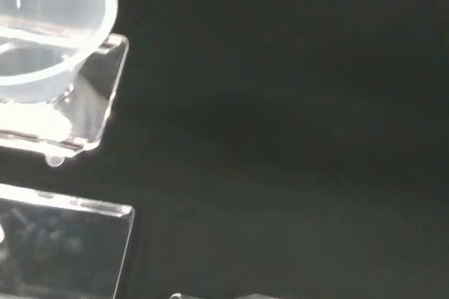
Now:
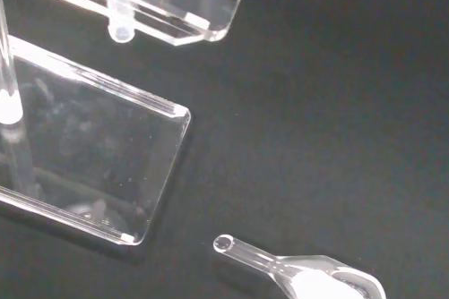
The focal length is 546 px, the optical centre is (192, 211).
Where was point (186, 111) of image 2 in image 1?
[131, 209]
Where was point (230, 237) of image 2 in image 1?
[179, 295]
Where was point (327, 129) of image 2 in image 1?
[244, 200]
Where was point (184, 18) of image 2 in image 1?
[73, 141]
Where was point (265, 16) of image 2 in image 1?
[181, 129]
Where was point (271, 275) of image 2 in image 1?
out of view
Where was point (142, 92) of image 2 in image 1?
[94, 202]
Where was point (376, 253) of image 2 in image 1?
[301, 286]
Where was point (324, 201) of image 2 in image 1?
[252, 254]
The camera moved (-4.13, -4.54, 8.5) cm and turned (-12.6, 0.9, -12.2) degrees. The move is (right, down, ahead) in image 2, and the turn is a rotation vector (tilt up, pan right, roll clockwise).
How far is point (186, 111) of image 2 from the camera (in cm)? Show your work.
Match in image 1: (131, 209)
Lens distortion: small
With the camera's turn undone = (131, 209) rotated by (12.6, -0.9, 12.2) degrees = (135, 73)
Shift in x = 135 - 186 = -51 px
Pixels from centre = 135 - 192 = -57 px
Depth = (focal length · move right - pixels from centre · move ahead) / shift = (546 · (-4.13) - (-57) · 8.5) / (-51) = (-2254.98 - (-484.5)) / (-51) = -1770.48 / (-51) = 34.7 cm
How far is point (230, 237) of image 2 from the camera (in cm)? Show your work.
Match in image 1: (179, 295)
Lens distortion: small
With the camera's turn undone = (179, 295) rotated by (12.6, -0.9, 12.2) degrees = (166, 170)
Shift in y = 170 - 237 = -67 px
Pixels from centre = 170 - 211 = -41 px
Depth = (focal length · move down - pixels from centre · move ahead) / shift = (546 · (-4.54) - (-41) · 8.5) / (-67) = (-2478.84 - (-348.5)) / (-67) = -2130.34 / (-67) = 31.8 cm
